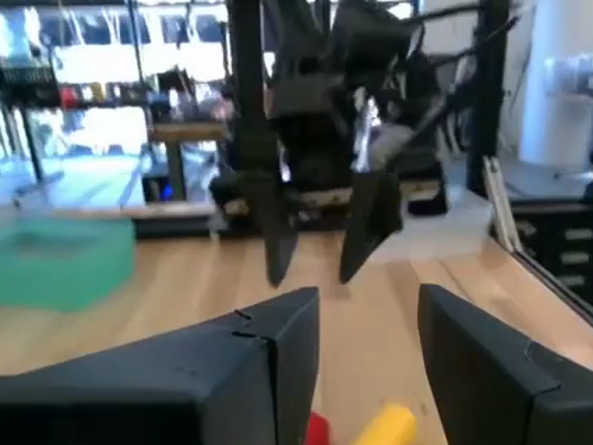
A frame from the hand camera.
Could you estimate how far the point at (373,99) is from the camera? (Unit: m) Roughly 0.354 m.
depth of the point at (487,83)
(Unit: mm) Roughly 652 mm.
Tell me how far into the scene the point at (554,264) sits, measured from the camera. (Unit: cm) Roughly 73.9 cm.
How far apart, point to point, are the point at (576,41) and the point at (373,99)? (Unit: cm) Roughly 406.5 cm.
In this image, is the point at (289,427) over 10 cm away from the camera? No.
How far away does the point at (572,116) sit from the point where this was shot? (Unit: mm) Roughly 3603 mm.
